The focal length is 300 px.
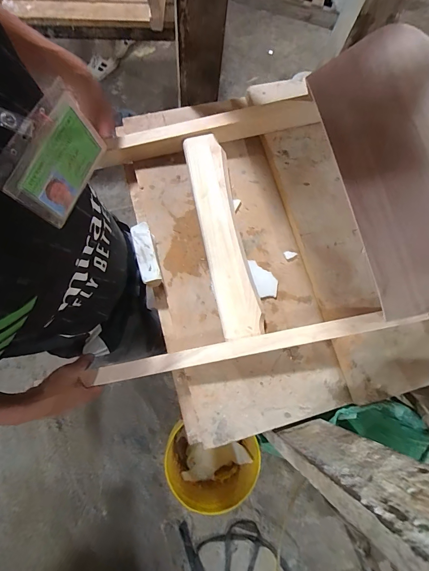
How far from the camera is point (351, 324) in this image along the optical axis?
0.536 metres

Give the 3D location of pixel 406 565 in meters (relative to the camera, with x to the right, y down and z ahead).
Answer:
(0.150, 0.220, 0.231)

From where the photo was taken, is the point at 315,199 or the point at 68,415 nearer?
the point at 315,199

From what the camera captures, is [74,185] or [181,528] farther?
[181,528]

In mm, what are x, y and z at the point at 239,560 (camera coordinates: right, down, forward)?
(107, 1159, 1243)

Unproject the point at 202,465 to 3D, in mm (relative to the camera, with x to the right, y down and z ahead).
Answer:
(-49, 745, 1220)

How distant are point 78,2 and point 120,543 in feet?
6.439

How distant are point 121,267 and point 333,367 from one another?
1.525ft

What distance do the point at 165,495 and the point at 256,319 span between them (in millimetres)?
1167

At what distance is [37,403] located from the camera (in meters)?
0.464

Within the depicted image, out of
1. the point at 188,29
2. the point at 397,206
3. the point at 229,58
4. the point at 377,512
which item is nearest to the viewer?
the point at 377,512

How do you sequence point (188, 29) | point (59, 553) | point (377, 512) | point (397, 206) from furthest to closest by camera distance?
1. point (59, 553)
2. point (188, 29)
3. point (397, 206)
4. point (377, 512)

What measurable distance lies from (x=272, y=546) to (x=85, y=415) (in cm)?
97.9

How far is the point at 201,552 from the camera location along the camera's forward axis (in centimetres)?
124.6

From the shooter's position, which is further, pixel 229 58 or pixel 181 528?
pixel 229 58

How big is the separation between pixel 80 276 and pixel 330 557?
158.9 centimetres

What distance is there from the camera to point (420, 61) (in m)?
0.401

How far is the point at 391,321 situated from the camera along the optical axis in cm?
53.2

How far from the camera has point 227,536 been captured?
1278mm

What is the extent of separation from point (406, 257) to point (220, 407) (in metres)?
0.413

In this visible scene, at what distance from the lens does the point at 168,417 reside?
4.431 ft

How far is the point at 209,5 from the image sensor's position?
556 mm

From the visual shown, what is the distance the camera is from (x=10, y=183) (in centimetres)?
23.0
